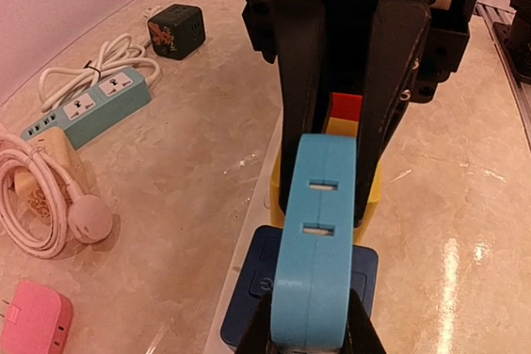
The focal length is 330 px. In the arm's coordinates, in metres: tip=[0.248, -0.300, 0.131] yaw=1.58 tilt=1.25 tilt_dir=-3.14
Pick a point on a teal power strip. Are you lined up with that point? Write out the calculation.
Teal power strip: at (122, 92)
Where the gripper would land if lowered vertically: (306, 304)
Gap right in the picture ≈ -0.193 m
Gap up in the picture ≈ 0.235 m
Picture right, in the arm's axes = (cos(yaw), sin(yaw)) = (cos(1.58), sin(1.58)) = (-0.009, 1.000)
Picture up, in the arm's axes = (-sin(yaw), cos(yaw)) = (-1.000, -0.009)
Move = gap right × picture right + gap up × picture up = -0.193 × (-0.009, 1.000) + 0.235 × (-1.000, -0.009) = (-0.233, -0.195) m
Goal = tip + move = (0.248, -0.300) + (-0.233, -0.195) = (0.015, -0.495) m
Length of the move = √((-0.233)² + (-0.195)²) = 0.304 m
Lined up (within 0.02 m)? 0.304 ≥ 0.02, so no
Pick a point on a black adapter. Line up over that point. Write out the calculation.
Black adapter: at (176, 30)
Where the gripper would land if lowered vertically: (306, 304)
Gap right in the picture ≈ -0.158 m
Gap up in the picture ≈ 0.342 m
Picture right, in the arm's axes = (cos(yaw), sin(yaw)) = (cos(1.58), sin(1.58)) = (-0.009, 1.000)
Picture up, in the arm's axes = (-sin(yaw), cos(yaw)) = (-1.000, -0.009)
Move = gap right × picture right + gap up × picture up = -0.158 × (-0.009, 1.000) + 0.342 × (-1.000, -0.009) = (-0.341, -0.161) m
Goal = tip + move = (0.248, -0.300) + (-0.341, -0.161) = (-0.093, -0.461) m
Length of the move = √((-0.341)² + (-0.161)²) = 0.377 m
Lined up before moving (within 0.02 m)? 0.377 ≥ 0.02, so no
